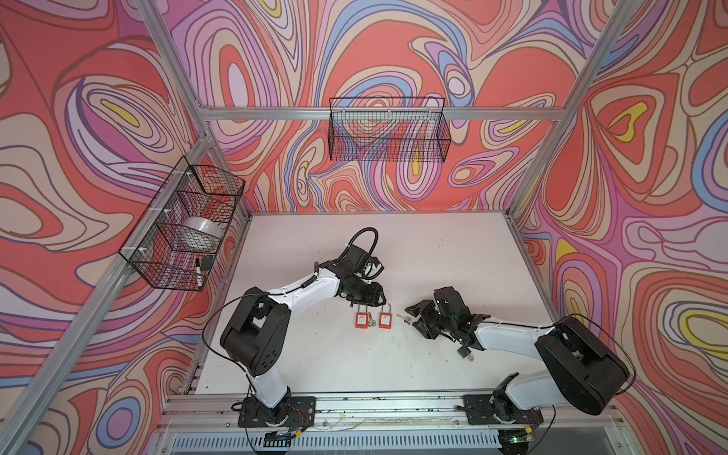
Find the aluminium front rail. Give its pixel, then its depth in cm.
(203, 413), 75.3 cm
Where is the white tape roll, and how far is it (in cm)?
(203, 235), 71.8 cm
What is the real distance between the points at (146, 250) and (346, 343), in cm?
58.9
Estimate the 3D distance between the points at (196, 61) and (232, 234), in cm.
61.7
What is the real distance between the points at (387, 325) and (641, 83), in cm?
92.2
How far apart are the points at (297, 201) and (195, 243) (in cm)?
54.2
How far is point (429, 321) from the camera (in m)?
0.80
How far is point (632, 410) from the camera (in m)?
0.71
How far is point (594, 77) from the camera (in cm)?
83.7
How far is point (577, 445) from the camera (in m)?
0.71
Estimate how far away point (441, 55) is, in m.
0.83
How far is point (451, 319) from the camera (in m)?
0.71
